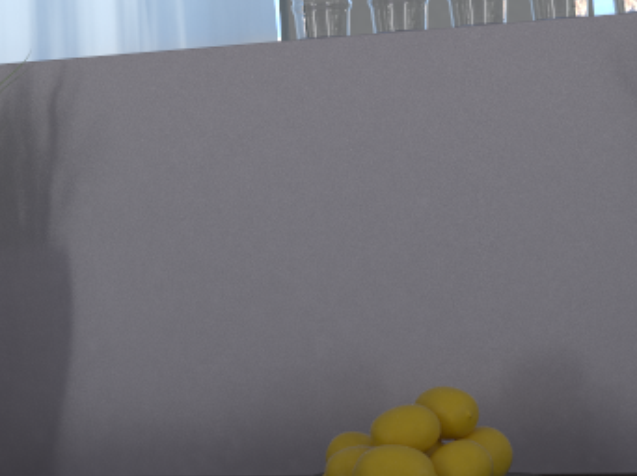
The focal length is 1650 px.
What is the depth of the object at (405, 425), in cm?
144.3
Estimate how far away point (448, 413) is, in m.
1.451
